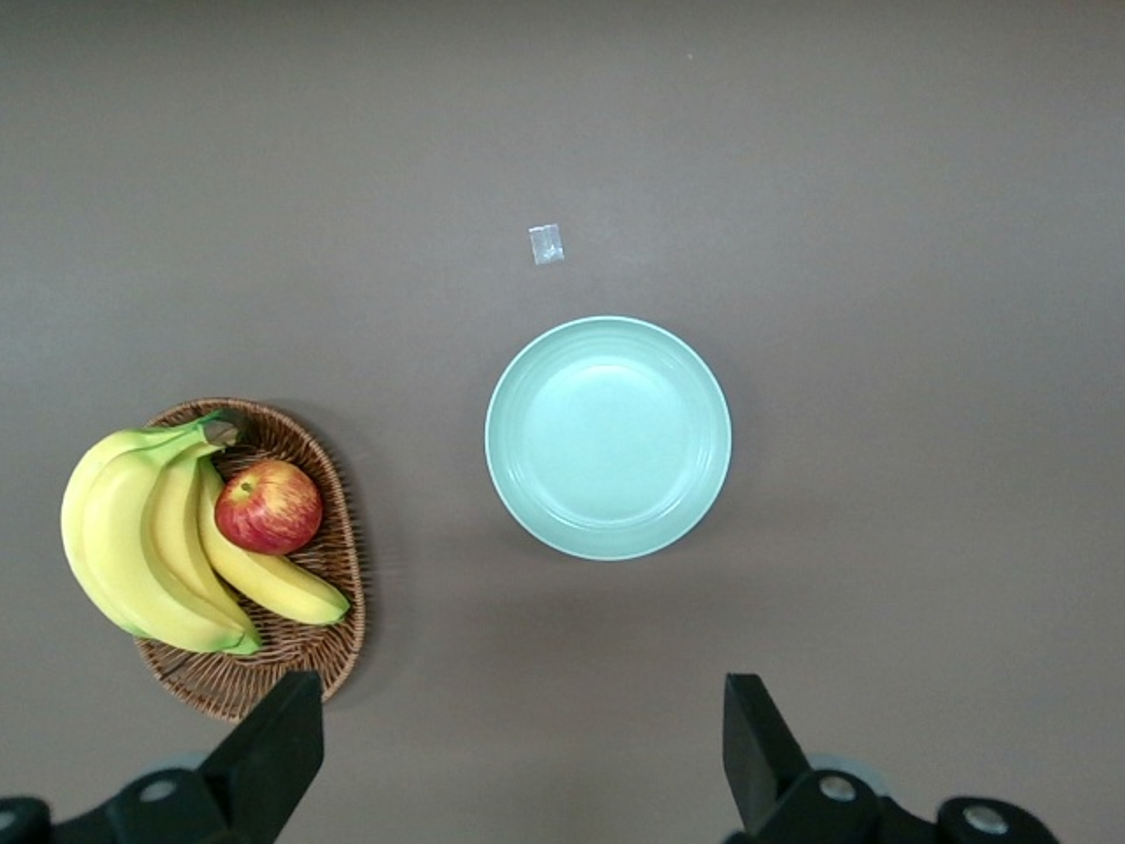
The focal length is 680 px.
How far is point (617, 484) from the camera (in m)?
0.57
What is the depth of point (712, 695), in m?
0.59
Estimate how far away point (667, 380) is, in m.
0.56
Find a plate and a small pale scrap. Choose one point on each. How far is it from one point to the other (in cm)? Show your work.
Plate: at (607, 426), depth ~ 56.7 cm
Small pale scrap: at (545, 236), depth ~ 56.0 cm
Offset across the image ~ 16.4 cm
Depth offset = 56.7 - 56.0 = 0.7 cm
Total distance = sqrt(offset across the image**2 + depth offset**2) = sqrt(16.4**2 + 0.7**2) = 16.4 cm
